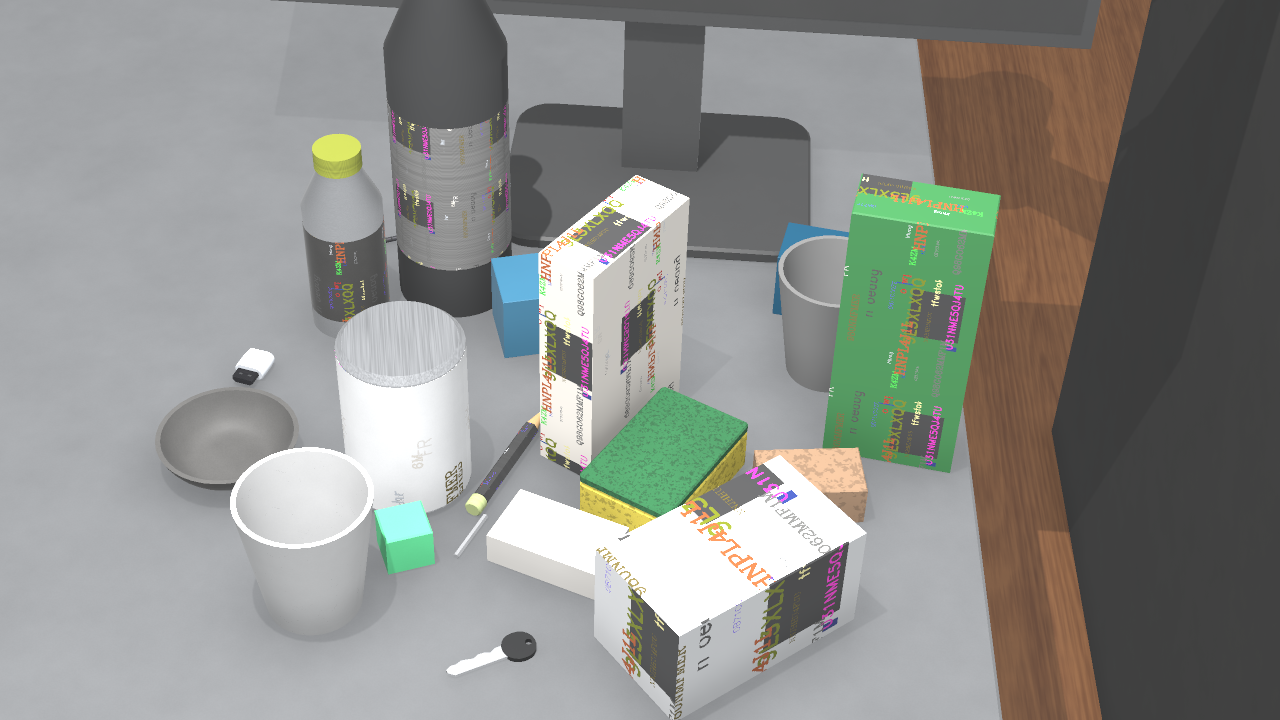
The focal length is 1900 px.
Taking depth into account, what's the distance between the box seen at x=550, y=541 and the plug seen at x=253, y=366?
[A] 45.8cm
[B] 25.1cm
[B]
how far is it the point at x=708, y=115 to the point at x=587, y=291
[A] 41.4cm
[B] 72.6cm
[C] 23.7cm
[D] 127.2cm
[A]
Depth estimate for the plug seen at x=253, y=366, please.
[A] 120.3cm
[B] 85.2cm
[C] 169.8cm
[A]
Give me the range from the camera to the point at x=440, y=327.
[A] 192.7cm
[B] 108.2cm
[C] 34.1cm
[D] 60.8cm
[B]
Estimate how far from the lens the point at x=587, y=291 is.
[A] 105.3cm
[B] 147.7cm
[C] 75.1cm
[A]
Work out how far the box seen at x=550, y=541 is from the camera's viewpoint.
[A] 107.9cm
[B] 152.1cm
[A]
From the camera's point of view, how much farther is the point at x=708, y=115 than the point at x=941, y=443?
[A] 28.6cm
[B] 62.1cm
[A]
